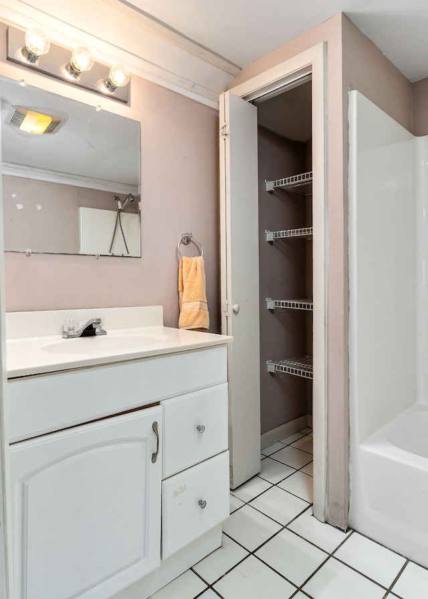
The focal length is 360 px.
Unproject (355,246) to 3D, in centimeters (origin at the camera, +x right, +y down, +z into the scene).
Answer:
(61, -23, 158)

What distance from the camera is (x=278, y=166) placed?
247 centimetres

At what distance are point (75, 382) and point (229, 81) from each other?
1.80 m

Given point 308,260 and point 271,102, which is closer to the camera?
point 271,102

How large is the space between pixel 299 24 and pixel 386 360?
1.62 metres

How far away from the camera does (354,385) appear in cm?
160

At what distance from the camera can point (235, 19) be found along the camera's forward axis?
158 cm

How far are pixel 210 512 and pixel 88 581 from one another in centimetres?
48

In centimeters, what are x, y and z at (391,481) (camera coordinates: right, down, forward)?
(72, 74, 147)

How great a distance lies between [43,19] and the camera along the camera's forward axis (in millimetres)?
1380

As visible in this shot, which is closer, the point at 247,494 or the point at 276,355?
the point at 247,494

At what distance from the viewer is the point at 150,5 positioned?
4.83 feet

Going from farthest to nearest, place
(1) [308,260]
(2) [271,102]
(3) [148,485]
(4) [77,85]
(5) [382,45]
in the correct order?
(1) [308,260] > (2) [271,102] > (5) [382,45] > (4) [77,85] > (3) [148,485]

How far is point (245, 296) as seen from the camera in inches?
76.9

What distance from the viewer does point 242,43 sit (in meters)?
1.74

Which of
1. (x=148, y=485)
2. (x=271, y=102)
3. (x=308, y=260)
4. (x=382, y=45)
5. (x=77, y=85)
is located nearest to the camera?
(x=148, y=485)

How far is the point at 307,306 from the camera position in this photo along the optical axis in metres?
2.04

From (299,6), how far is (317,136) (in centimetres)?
51

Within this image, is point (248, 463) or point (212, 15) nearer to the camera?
point (212, 15)

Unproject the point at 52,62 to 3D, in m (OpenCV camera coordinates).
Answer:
(-0.63, -0.93, 1.42)

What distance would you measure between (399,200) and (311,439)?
163 centimetres

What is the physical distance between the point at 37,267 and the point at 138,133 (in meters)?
0.78

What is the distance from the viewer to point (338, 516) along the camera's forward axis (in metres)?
1.59
